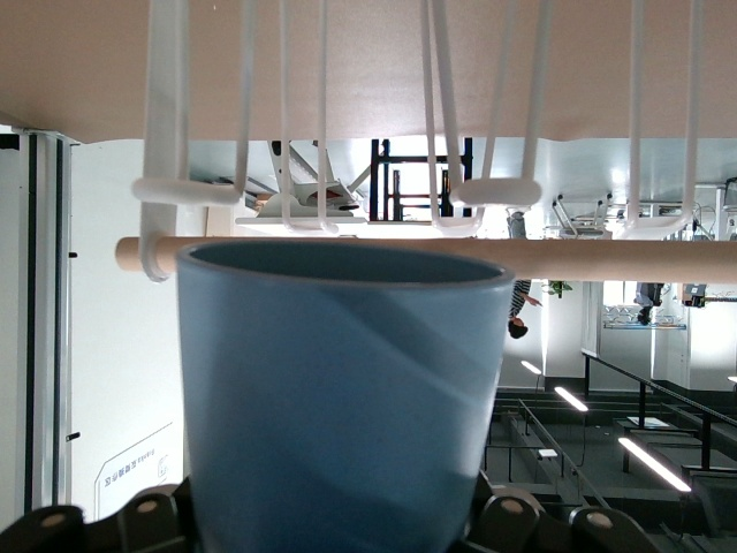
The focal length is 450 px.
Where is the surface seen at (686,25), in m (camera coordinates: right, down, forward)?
(0.211, -0.171, 0.297)

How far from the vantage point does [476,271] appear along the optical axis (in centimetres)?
12.0

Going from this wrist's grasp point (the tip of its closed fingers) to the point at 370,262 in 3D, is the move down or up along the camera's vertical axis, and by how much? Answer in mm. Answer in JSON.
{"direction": "up", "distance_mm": 68}

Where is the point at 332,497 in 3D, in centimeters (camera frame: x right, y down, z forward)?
(-0.8, 4.1, 8.4)

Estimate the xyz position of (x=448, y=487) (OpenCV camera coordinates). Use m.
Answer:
(0.016, 0.043, 0.093)

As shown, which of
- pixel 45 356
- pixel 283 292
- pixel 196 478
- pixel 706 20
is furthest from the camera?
pixel 45 356

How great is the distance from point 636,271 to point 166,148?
0.482 feet

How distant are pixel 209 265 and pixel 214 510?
0.053 metres

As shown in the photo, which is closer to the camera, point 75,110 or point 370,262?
point 370,262

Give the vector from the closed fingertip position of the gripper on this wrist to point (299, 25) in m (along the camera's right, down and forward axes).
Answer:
(-0.039, -0.237, 0.139)

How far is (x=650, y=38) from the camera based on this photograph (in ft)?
1.028

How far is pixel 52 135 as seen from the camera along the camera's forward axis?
1.807ft

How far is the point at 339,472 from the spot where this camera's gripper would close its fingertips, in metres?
0.086

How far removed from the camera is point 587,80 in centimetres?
38.1

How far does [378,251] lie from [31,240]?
23.63 inches

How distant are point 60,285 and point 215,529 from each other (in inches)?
24.32

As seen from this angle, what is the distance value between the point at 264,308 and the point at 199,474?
0.045 m

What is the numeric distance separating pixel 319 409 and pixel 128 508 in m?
0.064

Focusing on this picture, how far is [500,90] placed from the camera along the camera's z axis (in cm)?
38.6

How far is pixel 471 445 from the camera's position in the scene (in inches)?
3.80

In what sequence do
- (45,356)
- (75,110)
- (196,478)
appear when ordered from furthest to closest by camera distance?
(45,356)
(75,110)
(196,478)

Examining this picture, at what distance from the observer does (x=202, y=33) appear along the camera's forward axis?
31.5 cm

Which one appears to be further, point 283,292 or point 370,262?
point 370,262

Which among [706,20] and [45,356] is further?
[45,356]

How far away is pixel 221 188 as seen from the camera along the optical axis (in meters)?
0.146

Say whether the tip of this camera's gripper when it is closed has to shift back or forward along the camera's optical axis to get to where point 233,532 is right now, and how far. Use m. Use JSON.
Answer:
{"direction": "back", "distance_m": 0.073}

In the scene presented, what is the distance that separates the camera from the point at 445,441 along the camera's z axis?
0.293 ft
